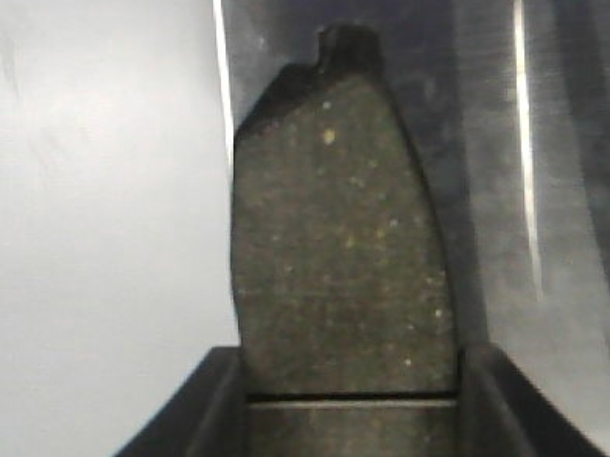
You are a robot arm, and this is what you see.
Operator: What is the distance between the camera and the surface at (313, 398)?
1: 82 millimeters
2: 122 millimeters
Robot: 2
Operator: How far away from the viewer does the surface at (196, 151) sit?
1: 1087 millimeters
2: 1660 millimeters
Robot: 1
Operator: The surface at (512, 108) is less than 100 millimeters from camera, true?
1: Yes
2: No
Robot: 2
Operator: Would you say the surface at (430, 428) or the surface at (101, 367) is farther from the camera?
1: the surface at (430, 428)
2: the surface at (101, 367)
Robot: 2
